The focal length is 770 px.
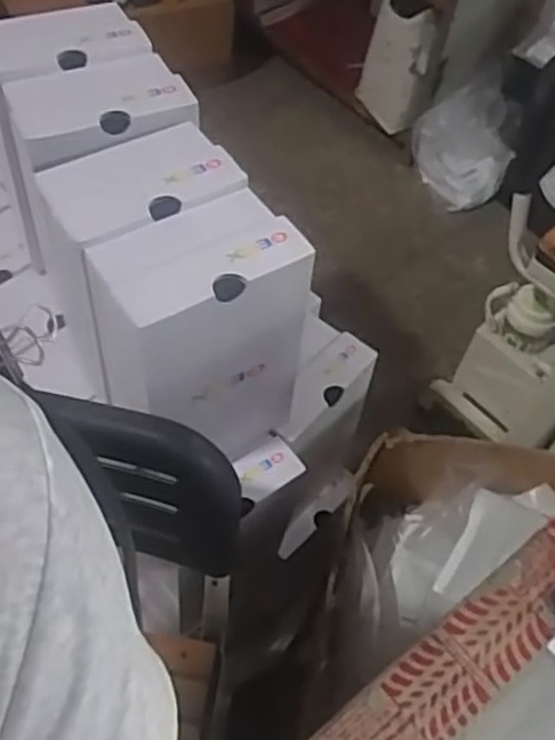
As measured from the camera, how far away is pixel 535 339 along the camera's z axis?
1253mm

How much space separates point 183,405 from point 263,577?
413mm

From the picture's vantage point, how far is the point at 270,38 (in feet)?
6.902

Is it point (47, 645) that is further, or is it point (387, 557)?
point (387, 557)

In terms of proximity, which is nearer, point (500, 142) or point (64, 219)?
point (64, 219)

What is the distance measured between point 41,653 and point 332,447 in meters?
0.821

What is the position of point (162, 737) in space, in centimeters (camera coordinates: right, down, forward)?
(-4.4, 13.9, 29.3)

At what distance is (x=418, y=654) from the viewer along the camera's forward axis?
539 millimetres

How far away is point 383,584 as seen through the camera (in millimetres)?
903

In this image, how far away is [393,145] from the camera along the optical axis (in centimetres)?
183.7

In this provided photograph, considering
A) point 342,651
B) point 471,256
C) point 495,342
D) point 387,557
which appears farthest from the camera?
point 471,256

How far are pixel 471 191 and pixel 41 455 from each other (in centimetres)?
170.3

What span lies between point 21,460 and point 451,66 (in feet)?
5.383

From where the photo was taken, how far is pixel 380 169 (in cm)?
178.4

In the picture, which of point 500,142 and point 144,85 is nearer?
point 144,85

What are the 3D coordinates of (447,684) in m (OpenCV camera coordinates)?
(0.116, 0.216, 0.530)

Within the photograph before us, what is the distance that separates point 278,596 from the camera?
108.5 cm

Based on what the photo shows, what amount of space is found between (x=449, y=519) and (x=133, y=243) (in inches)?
19.59

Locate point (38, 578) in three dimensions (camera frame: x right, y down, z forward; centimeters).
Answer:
(-6.6, 5.7, 21.2)

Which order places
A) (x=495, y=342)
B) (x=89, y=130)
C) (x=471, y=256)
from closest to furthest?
1. (x=89, y=130)
2. (x=495, y=342)
3. (x=471, y=256)

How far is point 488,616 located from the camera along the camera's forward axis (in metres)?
0.560

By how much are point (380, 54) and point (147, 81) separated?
109.6 cm

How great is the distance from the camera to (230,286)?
2.050 feet
